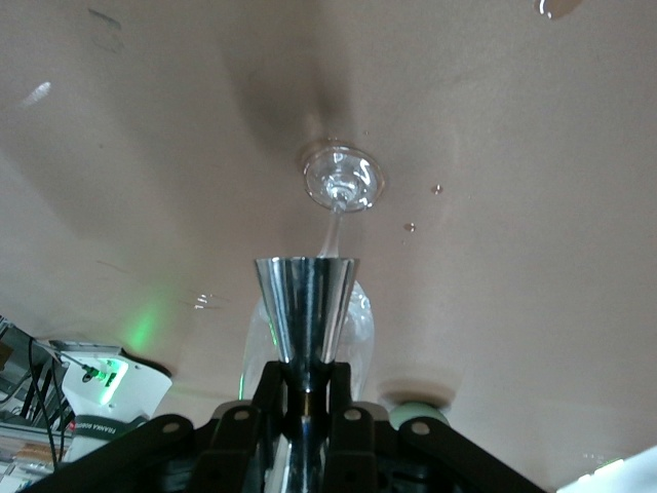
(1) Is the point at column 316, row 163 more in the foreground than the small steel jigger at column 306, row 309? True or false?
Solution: false
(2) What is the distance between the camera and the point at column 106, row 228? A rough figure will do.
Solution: Somewhere near 44 cm.
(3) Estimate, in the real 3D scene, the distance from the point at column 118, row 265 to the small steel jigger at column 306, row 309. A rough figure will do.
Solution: Approximately 45 cm.
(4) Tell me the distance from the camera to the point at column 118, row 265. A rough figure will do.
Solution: Looks like 50 cm.
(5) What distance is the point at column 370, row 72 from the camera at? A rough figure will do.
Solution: That's 26 cm.
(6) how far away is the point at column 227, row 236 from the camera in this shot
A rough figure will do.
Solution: 42 cm.
